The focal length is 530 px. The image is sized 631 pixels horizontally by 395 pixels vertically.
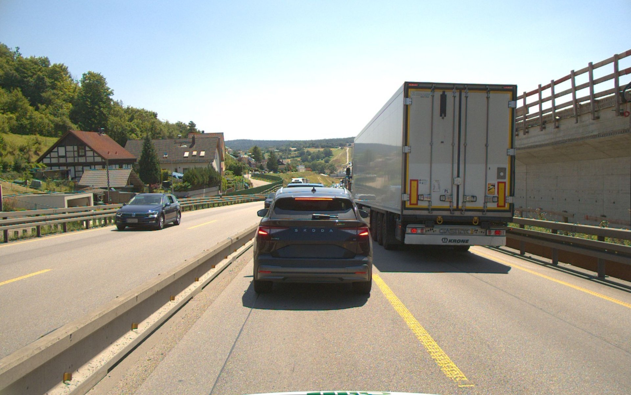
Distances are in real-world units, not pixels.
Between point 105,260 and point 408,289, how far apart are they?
24.6 feet

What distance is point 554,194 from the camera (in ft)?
73.4

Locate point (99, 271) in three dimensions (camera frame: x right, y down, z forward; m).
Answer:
(-4.40, 1.46, 10.57)

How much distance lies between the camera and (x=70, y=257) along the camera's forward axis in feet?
42.4

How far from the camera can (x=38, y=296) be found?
311 inches

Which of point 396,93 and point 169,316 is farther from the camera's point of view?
point 396,93

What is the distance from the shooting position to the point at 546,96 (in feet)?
66.4

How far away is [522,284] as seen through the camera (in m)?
9.30

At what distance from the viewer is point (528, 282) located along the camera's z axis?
377 inches

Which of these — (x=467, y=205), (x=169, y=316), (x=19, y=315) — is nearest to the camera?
(x=169, y=316)

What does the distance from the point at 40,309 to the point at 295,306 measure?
349 cm

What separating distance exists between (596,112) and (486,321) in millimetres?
12942

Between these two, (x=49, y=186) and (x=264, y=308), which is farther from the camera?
(x=49, y=186)

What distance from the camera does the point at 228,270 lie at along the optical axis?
418 inches

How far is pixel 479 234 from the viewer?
11.9 m

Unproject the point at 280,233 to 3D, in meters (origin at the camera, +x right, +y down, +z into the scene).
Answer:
(-0.54, 0.51, 7.22)

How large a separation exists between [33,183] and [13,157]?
22.3 metres

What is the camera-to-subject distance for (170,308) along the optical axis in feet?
21.4

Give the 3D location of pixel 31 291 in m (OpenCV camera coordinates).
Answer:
(-4.59, 1.46, 8.40)

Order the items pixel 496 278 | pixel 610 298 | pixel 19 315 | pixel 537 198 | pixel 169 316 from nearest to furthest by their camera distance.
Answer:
pixel 169 316 < pixel 19 315 < pixel 610 298 < pixel 496 278 < pixel 537 198

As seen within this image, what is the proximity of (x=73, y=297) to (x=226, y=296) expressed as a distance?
7.57 feet

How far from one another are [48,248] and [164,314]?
1049 centimetres

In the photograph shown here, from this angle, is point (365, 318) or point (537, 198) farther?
point (537, 198)
